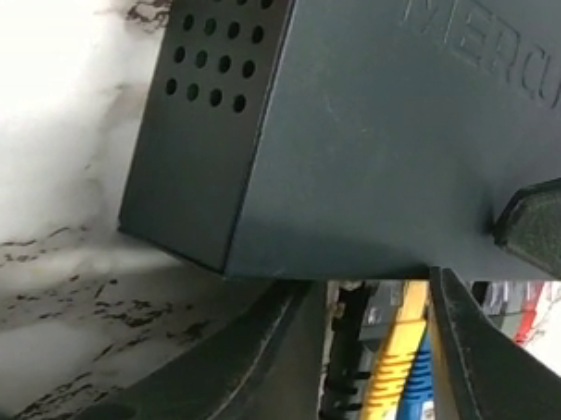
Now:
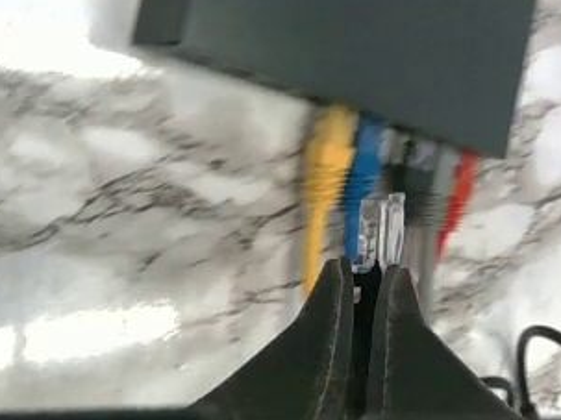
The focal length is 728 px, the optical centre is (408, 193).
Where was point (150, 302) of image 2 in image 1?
out of view
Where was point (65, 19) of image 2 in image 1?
out of view
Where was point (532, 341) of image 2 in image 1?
hidden
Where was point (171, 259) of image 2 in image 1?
out of view
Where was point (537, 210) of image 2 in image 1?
out of view
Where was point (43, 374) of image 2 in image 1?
out of view
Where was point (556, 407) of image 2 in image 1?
out of view
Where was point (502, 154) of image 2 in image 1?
out of view
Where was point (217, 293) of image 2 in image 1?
out of view
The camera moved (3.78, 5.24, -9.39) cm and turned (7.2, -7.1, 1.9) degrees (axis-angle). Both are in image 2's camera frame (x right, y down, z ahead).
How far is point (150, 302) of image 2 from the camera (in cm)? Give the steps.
Match in image 1: out of view, so can't triangulate
Estimated depth ~ 21.5 cm
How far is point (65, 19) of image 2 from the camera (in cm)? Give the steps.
Match in image 1: out of view, so can't triangulate
Estimated depth ~ 18.5 cm
